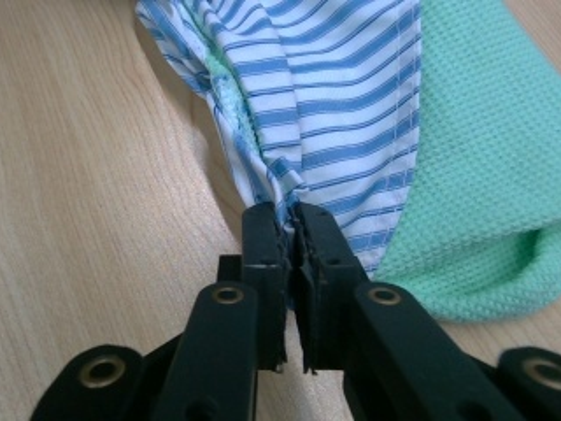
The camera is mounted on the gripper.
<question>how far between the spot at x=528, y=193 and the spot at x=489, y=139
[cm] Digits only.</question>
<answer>2.1</answer>
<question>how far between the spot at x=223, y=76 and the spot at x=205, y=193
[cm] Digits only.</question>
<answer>3.8</answer>
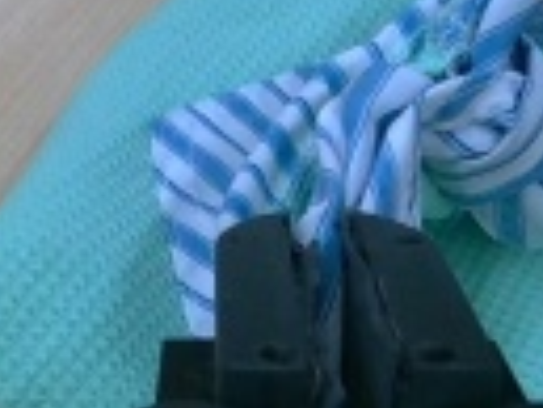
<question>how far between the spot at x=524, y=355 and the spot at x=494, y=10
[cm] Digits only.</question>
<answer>6.6</answer>
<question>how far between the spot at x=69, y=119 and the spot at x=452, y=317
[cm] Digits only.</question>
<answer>12.7</answer>
